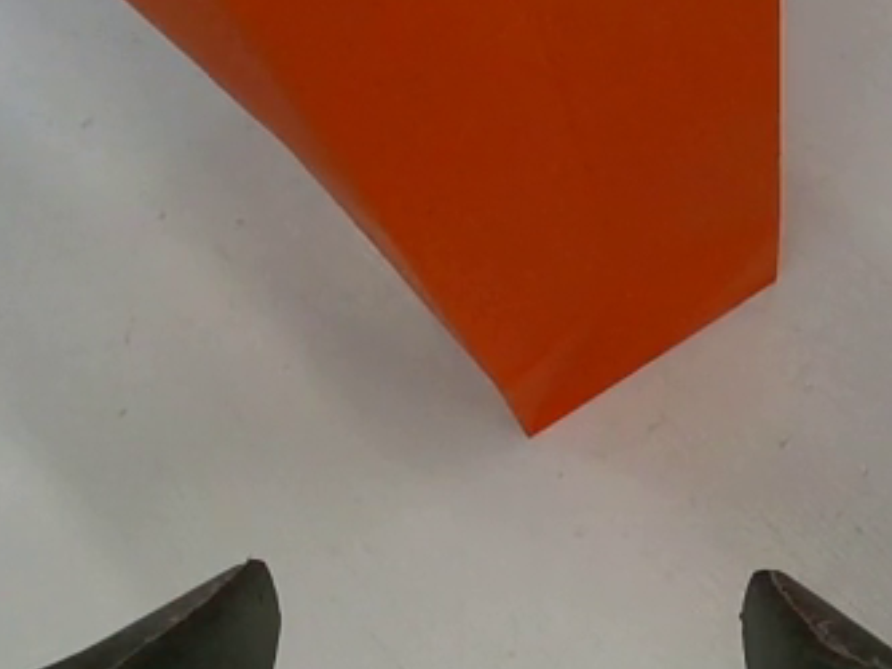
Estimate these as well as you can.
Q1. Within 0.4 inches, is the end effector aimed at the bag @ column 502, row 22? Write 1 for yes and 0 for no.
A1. 0

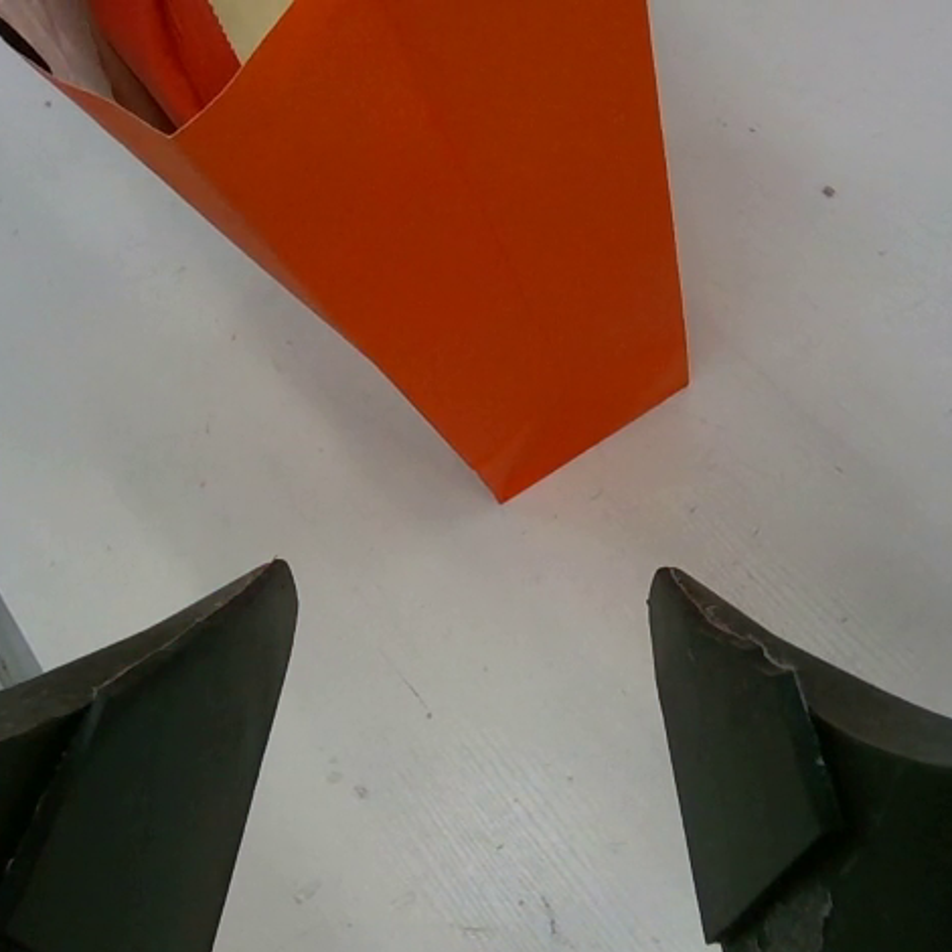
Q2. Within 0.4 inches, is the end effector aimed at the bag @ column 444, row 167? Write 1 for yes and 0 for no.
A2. 0

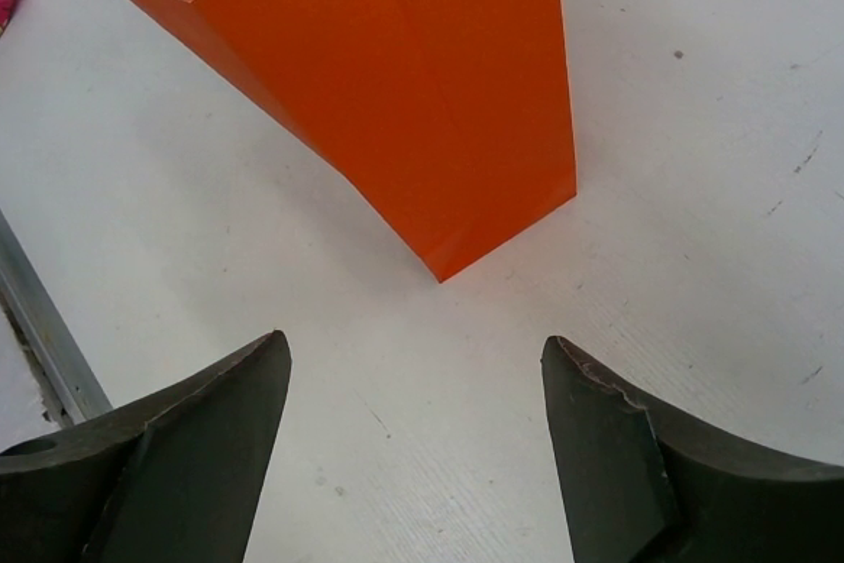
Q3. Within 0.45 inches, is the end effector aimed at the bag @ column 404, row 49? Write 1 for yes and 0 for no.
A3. 0

